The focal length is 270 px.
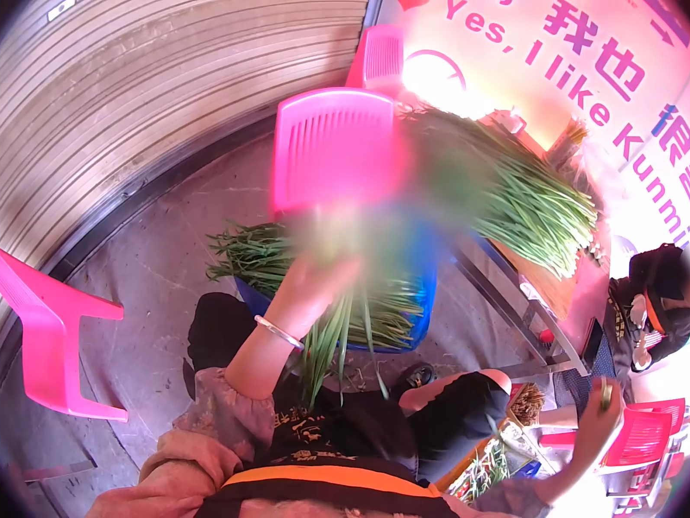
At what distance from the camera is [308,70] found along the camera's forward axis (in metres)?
1.063

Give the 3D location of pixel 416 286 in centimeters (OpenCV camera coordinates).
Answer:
(17.1, 6.7, 62.4)

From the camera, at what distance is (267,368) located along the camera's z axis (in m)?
0.251

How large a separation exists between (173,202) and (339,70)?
40.89 inches

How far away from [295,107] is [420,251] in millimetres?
419

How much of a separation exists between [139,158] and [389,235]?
96.7cm

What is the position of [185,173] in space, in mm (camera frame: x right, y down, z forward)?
(-703, -374, 972)

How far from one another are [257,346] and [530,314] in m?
0.759

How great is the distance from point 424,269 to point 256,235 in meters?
0.401

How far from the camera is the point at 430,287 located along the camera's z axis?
23.63 inches

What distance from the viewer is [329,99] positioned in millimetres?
468

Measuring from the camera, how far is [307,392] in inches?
16.19

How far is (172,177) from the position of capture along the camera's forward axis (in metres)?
0.930

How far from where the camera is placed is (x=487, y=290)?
66.1 cm

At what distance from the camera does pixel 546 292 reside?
0.478m

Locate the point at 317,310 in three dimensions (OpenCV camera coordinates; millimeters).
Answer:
(-28, 52, 266)

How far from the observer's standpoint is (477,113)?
0.985m

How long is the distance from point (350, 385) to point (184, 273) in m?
0.723
